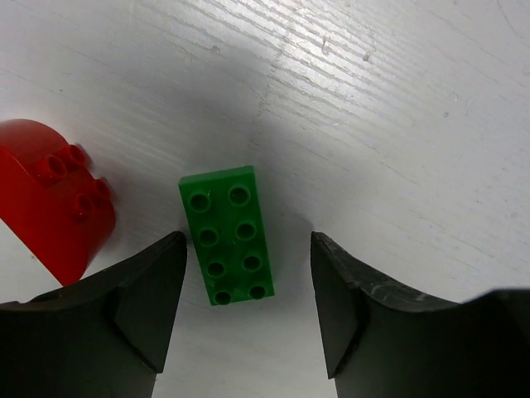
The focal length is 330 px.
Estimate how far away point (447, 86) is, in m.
0.134
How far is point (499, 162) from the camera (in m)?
0.148
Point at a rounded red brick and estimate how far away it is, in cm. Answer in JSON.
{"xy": [54, 199], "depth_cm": 11.1}
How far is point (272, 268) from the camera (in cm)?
16.2
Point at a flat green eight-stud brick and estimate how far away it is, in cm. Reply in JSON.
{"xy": [228, 235], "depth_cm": 14.1}
